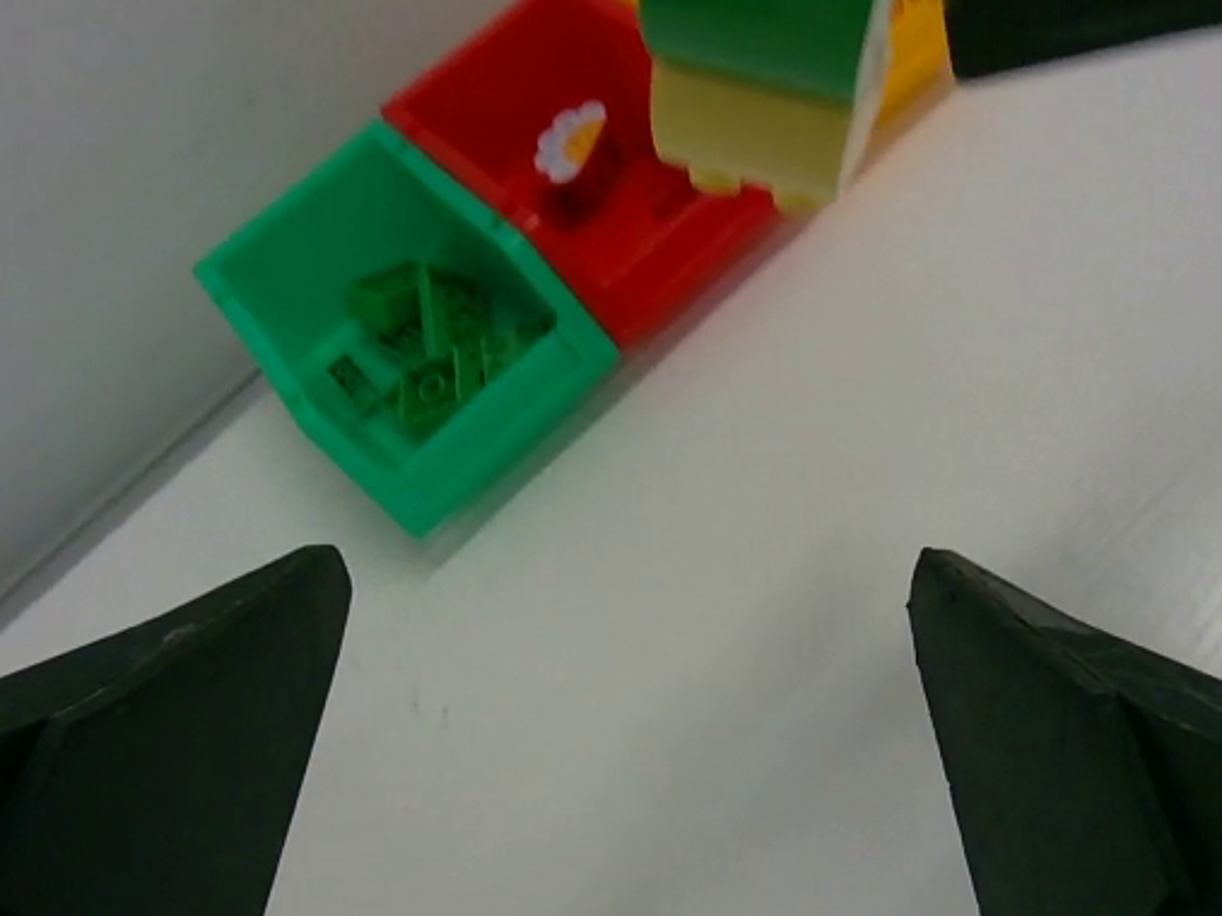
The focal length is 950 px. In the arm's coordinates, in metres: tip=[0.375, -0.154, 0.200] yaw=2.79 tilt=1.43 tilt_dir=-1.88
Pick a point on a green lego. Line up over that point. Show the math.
Green lego: pixel (789, 20)
Where the gripper would land: (849, 809)
Gap right in the image: about 0.042 m, after correcting for the viewing angle (in raw pixels, the point is left of the landing spot)
Gap up in the image: about 0.053 m
Image right, in the arm's axes = (cos(yaw), sin(yaw)) = (cos(2.79), sin(2.79)) = (-0.939, 0.344)
Image up, in the arm's axes = (-sin(yaw), cos(yaw)) = (-0.344, -0.939)
Move = gap right * image right + gap up * image up = 0.042 * (-0.939, 0.344) + 0.053 * (-0.344, -0.939) = (-0.058, -0.035) m
Goal = tip + move = (0.375, -0.154) + (-0.058, -0.035) = (0.317, -0.189) m
Distance to move = sqrt((-0.058)^2 + (-0.035)^2) = 0.068 m
Lined up to begin with (within 0.02 m)? 0.068 >= 0.02, so no
